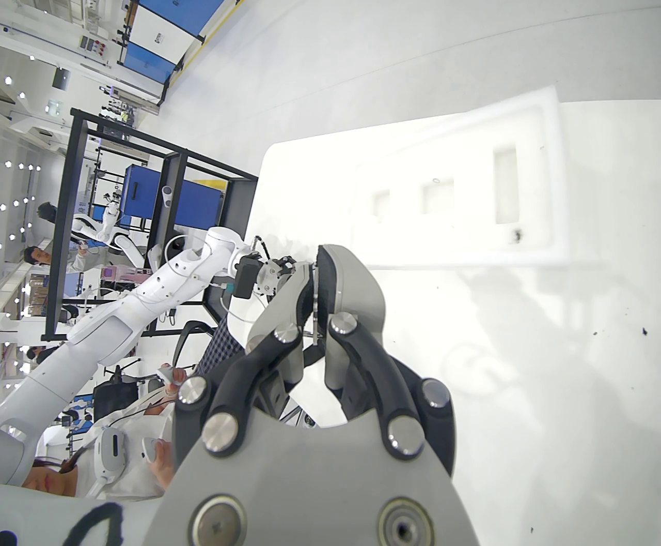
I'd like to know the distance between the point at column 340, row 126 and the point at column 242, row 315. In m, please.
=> 1.15 metres
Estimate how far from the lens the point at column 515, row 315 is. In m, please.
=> 0.30 metres
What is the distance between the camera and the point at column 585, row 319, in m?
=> 0.25 metres
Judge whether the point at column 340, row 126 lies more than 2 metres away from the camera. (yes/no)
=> no
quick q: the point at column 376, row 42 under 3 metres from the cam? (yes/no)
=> yes
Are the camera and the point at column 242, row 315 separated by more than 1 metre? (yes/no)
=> no
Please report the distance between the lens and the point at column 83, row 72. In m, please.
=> 3.69 metres
